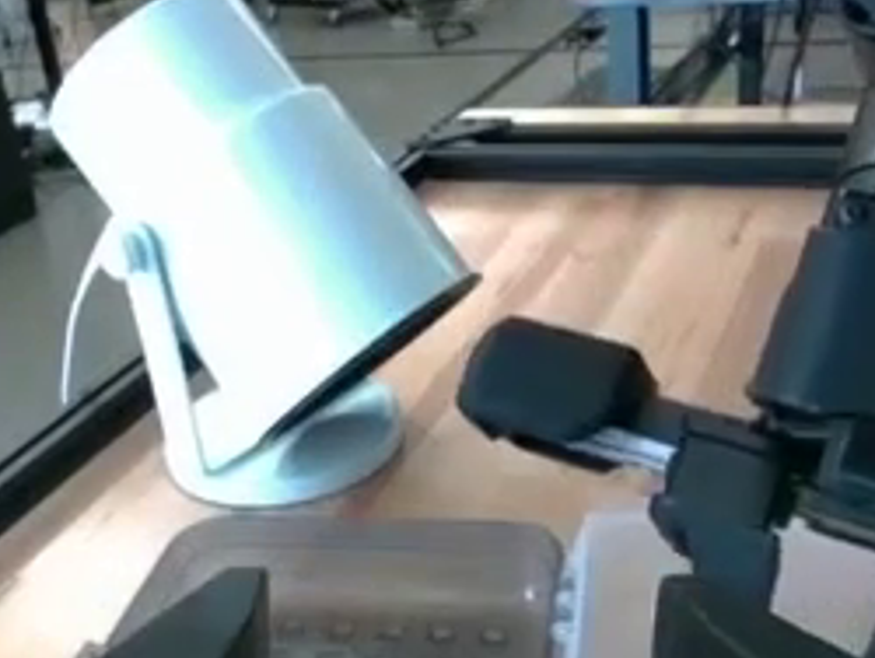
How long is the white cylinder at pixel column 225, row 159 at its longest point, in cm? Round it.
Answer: About 15 centimetres
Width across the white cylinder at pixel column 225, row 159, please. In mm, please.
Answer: About 83 millimetres
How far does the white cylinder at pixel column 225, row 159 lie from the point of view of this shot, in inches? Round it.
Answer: About 16 inches
